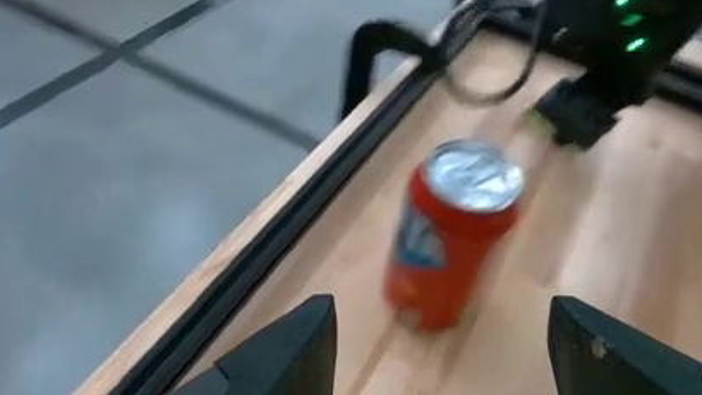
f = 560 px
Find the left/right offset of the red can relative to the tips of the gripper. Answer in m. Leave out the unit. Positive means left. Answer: -0.02
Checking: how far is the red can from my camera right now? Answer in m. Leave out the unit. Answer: 0.31
